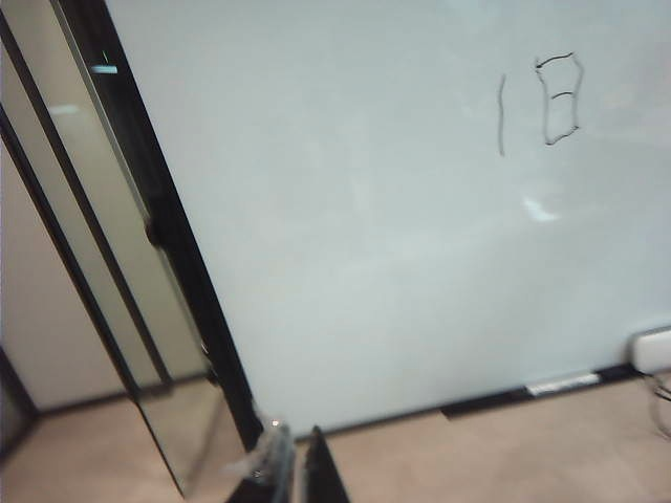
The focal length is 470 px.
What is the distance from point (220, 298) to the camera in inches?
27.64

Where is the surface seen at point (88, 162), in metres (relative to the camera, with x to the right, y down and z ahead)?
(-0.775, -0.272, 1.450)

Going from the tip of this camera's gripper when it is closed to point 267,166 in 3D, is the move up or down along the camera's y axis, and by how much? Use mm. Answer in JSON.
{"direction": "up", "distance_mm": 155}

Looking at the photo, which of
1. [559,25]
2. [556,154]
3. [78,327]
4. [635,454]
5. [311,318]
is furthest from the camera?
[78,327]

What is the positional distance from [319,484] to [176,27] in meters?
0.623

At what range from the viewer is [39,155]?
1.415 meters

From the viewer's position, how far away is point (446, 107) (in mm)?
622

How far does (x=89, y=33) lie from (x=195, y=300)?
36.7cm

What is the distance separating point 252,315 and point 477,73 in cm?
45.8

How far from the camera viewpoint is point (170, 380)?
1.784 metres

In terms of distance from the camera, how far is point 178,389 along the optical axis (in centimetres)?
182.3

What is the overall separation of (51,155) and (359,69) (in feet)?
3.945

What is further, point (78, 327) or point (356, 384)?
point (78, 327)

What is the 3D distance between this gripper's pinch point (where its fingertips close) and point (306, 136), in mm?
569

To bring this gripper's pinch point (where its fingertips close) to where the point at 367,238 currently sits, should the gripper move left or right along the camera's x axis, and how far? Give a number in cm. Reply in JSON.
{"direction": "right", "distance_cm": 4.2}

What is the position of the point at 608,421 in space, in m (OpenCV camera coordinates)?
(0.831, 0.533, 1.505)

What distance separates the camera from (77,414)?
7.650 ft

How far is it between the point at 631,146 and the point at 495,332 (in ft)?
1.056

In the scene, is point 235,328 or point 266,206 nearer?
point 266,206

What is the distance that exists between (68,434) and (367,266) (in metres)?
2.136

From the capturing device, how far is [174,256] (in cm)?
67.8

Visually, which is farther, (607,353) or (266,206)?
(607,353)

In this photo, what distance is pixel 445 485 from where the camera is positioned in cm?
143.7

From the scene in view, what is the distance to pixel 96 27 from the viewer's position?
0.568 m

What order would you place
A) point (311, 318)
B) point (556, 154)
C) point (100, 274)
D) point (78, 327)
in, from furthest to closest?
point (78, 327) > point (100, 274) > point (311, 318) > point (556, 154)

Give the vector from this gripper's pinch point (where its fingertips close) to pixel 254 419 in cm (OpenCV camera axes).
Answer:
(-13.6, 23.1, 67.4)

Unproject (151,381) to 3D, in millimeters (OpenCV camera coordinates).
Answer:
(-684, 459, 1697)
